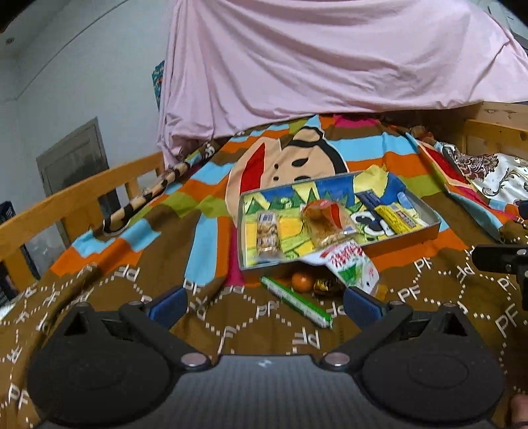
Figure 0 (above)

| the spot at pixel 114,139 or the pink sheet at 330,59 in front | pink sheet at 330,59 |
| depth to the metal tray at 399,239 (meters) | 0.344 |
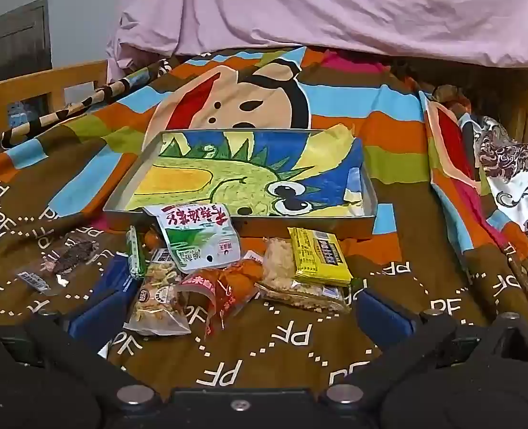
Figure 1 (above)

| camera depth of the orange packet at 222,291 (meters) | 0.302 |
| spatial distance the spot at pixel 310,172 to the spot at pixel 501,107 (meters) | 0.589 |
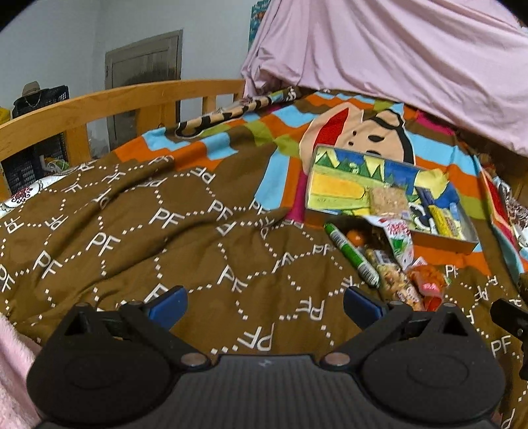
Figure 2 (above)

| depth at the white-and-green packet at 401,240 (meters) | 0.302 |
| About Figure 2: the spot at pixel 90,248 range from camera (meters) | 0.211 |
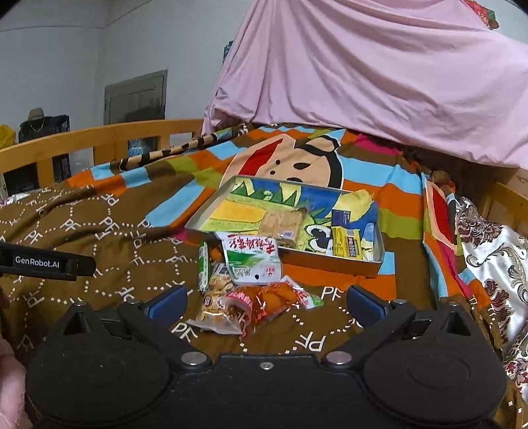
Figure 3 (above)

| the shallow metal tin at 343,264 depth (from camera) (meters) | 0.375 |
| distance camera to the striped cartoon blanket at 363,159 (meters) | 0.648 |
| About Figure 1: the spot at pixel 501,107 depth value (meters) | 0.726 |
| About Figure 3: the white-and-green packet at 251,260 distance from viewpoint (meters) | 0.342 |
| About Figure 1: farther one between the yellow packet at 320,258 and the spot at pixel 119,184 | spot at pixel 119,184 |
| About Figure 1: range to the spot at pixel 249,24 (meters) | 0.833 |
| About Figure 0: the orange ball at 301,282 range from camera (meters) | 0.318 |
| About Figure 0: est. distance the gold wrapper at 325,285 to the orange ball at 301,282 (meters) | 0.034 |
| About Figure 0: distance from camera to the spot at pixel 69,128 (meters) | 1.175 |
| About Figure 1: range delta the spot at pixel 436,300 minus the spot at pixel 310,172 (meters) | -0.249 |
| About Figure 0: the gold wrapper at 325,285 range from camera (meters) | 0.300 |
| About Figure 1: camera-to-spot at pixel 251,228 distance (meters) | 0.426 |
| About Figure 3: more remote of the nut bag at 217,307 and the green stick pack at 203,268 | green stick pack |
